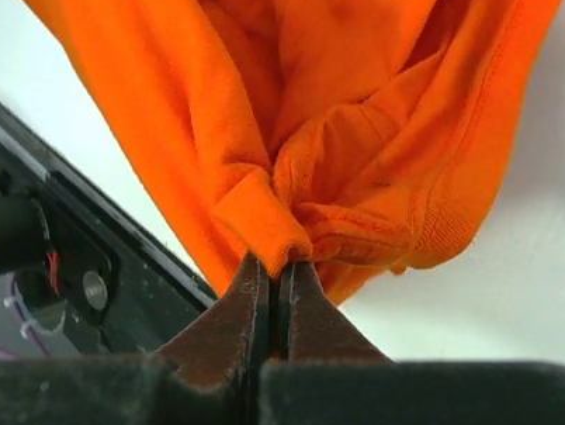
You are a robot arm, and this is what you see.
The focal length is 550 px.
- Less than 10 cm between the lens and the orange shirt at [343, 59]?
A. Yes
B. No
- B
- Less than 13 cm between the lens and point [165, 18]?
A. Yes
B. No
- B
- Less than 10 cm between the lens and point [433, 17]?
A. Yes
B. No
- B
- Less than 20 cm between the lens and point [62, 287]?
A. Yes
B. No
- B
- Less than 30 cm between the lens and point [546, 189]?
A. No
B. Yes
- B
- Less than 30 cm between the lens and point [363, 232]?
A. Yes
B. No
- A
